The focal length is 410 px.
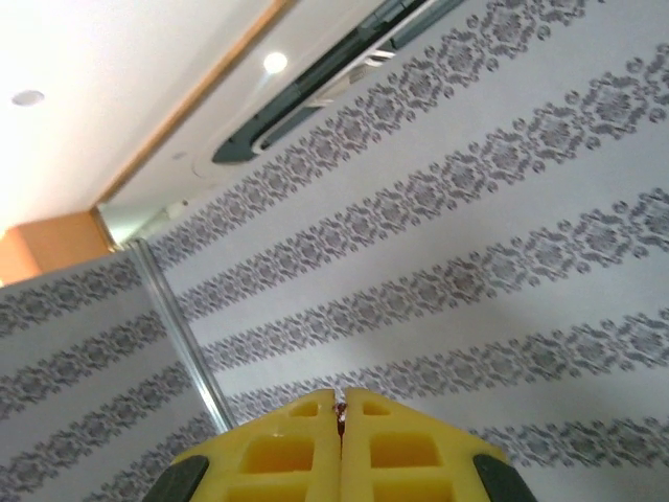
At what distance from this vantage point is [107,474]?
0.792 metres

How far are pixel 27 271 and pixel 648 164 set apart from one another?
12.664ft

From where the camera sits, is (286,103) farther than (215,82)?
Yes

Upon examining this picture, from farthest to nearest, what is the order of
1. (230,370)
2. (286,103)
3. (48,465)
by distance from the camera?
1. (286,103)
2. (230,370)
3. (48,465)

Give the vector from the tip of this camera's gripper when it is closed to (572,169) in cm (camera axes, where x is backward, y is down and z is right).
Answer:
(-38.4, -13.5, 27.7)

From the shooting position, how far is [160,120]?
2.836 m

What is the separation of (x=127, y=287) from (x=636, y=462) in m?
0.973

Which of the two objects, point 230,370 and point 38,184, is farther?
point 38,184

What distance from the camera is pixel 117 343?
87.9cm

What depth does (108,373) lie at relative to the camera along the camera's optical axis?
0.848 metres

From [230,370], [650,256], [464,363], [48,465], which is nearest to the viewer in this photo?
[650,256]

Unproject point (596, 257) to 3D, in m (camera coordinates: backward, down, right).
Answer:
(-0.489, 0.003, 0.314)

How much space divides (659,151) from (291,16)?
242.4 centimetres

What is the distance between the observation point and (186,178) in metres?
4.213

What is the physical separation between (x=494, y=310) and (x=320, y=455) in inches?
22.16

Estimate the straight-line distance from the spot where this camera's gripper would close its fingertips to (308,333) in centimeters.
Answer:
70.3

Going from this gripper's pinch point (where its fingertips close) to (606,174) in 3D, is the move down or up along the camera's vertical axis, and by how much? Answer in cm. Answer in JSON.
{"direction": "up", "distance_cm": 12.7}

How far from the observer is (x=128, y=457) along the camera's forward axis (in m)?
0.827

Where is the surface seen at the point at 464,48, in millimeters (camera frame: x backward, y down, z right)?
(-502, -255, 160)

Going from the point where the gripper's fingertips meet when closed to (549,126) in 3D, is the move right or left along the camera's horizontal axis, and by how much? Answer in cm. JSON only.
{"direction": "right", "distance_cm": 25.0}

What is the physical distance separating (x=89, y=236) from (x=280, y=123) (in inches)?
78.32

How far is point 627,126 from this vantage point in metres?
0.437

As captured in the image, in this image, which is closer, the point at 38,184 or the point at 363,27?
the point at 38,184

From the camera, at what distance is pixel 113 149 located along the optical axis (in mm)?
2880

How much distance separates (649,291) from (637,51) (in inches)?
10.24

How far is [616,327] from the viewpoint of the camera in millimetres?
498

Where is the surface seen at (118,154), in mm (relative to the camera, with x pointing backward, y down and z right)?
(-2990, -741, -1583)
